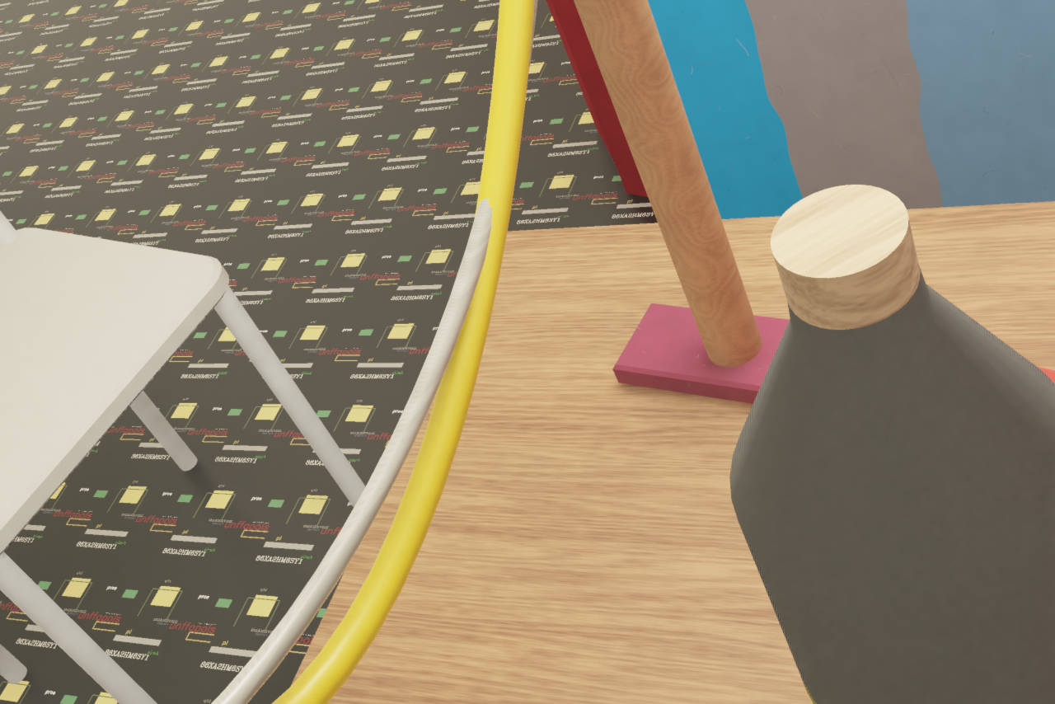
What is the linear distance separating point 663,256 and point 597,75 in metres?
1.204

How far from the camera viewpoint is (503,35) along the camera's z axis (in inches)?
20.20

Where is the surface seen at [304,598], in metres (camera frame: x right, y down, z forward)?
(-0.075, 0.083, 0.458)

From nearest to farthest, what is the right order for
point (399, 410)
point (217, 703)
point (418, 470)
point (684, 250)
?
point (217, 703), point (418, 470), point (684, 250), point (399, 410)

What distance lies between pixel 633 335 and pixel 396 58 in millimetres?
2062

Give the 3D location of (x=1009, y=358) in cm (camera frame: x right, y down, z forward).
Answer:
(11.5, 0.1, 32.6)

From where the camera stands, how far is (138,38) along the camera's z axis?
3212 mm

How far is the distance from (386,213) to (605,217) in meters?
0.423

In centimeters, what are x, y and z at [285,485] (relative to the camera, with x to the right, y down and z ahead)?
(-34.4, 18.9, 193.5)

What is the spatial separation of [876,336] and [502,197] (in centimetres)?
23.9

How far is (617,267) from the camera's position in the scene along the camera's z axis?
0.810m

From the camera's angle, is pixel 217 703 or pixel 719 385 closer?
pixel 217 703

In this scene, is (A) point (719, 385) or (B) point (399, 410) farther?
(B) point (399, 410)

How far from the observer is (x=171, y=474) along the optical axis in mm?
2042

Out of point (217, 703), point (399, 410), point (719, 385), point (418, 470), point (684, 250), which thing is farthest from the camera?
point (399, 410)

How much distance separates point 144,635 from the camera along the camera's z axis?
1.825 m

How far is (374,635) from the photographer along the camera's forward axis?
1.585ft

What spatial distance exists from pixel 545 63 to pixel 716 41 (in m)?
1.393

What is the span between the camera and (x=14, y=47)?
11.305ft

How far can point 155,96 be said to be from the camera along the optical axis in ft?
9.715

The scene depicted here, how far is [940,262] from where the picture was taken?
28.33 inches

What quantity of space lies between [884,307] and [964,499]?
0.168 feet

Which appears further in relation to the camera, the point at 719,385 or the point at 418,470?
the point at 719,385
